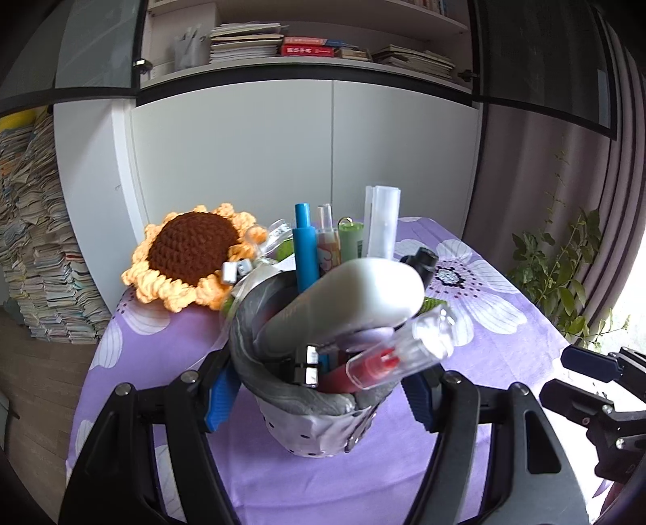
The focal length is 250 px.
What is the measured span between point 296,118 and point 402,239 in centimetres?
38.1

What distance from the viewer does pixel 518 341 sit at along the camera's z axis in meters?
0.215

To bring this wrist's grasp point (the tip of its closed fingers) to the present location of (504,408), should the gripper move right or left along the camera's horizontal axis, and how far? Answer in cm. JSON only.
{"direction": "right", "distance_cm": 6.2}

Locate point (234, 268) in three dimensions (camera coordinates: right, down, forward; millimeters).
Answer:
(-97, 5, 256)

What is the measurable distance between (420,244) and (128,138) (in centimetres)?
70.8

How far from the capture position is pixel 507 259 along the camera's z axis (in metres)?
0.688

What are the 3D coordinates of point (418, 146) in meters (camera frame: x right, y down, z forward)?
(0.276, -0.343, 0.631)

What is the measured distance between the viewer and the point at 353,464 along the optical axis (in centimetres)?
13.2

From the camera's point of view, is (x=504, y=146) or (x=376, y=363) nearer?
(x=376, y=363)

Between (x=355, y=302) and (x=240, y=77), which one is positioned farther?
(x=240, y=77)

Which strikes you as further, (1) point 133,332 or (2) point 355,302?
(1) point 133,332

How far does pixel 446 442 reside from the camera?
0.047m

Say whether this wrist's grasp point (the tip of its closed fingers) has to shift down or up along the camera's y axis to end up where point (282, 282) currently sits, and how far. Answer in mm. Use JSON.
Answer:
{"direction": "up", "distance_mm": 26}

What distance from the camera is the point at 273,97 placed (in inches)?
18.84

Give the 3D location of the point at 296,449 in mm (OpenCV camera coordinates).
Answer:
(-15, 99, 104)

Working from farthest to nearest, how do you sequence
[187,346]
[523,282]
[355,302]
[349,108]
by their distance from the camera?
1. [349,108]
2. [523,282]
3. [187,346]
4. [355,302]

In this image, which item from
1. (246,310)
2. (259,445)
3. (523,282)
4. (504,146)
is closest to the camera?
(246,310)

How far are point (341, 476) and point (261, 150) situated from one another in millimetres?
617

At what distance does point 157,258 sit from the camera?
25.1cm

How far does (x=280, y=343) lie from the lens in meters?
0.083

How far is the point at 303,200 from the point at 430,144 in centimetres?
42.0

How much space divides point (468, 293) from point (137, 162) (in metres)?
0.751

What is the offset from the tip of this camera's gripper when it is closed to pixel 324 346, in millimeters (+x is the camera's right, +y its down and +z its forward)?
(0, -8, -53)

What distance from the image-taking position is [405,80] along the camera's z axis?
0.534 metres

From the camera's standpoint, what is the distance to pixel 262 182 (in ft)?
1.924

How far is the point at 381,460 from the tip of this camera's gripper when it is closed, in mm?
115

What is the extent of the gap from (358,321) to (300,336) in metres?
0.023
